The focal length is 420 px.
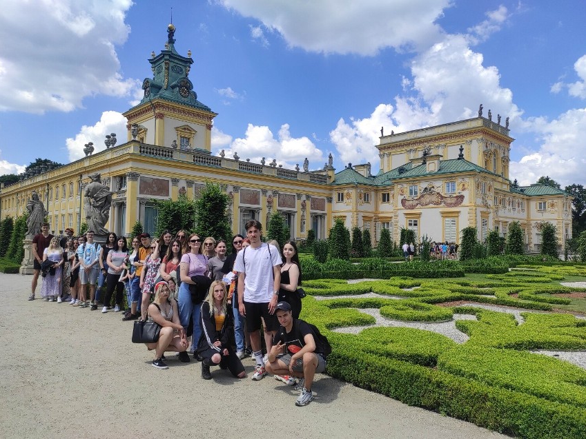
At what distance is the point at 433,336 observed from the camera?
6.95 m

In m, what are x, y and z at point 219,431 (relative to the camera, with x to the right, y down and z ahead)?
(-0.74, 2.13, 4.20)

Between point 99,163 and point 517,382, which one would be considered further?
point 99,163

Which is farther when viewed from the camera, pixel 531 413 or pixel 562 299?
pixel 562 299

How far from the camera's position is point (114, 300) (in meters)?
10.8

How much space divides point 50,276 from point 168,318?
288 inches

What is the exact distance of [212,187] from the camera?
18606mm

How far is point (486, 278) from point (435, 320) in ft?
32.1

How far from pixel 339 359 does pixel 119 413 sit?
2.81 metres

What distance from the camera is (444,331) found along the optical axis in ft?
26.3

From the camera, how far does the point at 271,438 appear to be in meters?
4.07

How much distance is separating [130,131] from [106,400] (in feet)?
136

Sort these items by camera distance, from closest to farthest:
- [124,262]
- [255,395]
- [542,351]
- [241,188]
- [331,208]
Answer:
[255,395] < [542,351] < [124,262] < [241,188] < [331,208]

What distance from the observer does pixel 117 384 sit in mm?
5404

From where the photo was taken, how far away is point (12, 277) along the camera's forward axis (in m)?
19.0

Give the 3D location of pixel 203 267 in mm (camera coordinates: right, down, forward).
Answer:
(-1543, 830, 7186)

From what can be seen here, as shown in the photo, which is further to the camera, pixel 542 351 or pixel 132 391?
pixel 542 351

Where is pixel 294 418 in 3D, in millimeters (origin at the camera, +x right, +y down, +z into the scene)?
(15, 2162, 4531)

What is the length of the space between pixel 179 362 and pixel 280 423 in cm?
263

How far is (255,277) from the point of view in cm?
586

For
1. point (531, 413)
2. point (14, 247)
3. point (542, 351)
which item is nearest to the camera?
point (531, 413)

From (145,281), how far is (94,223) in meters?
7.07

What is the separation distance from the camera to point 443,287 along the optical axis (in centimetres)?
1339
